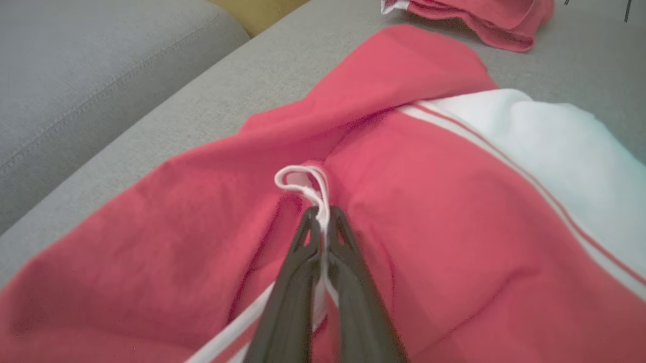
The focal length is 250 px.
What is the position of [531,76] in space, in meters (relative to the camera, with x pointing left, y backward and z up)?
(-0.189, -0.215, 0.105)

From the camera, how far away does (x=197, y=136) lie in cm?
20.1

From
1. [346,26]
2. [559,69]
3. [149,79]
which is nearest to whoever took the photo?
[559,69]

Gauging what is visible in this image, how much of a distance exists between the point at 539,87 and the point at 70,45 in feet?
2.160

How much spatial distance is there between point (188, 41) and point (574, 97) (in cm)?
52.7

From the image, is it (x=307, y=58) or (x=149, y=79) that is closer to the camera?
(x=307, y=58)

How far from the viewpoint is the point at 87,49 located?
37.4 cm

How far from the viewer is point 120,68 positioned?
35.4 centimetres

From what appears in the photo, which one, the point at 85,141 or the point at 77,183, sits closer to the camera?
the point at 77,183

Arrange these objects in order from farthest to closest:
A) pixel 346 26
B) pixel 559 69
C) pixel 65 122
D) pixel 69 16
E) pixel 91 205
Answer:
pixel 69 16 > pixel 65 122 > pixel 346 26 > pixel 559 69 > pixel 91 205

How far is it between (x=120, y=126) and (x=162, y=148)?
227mm

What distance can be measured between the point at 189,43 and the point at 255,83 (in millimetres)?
281

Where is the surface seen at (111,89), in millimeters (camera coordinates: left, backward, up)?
(303, -339, 147)

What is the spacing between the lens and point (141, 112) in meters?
0.365

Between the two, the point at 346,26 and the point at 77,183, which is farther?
the point at 346,26

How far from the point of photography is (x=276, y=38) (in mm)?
303

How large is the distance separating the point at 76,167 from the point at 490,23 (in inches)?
19.91

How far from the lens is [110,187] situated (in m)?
0.183

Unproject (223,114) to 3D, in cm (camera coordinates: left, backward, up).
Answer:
(8.7, -21.5, 6.8)

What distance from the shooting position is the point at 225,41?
1.517ft

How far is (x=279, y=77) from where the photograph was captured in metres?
0.240

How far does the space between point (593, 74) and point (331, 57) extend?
25.2cm

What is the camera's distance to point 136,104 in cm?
35.9
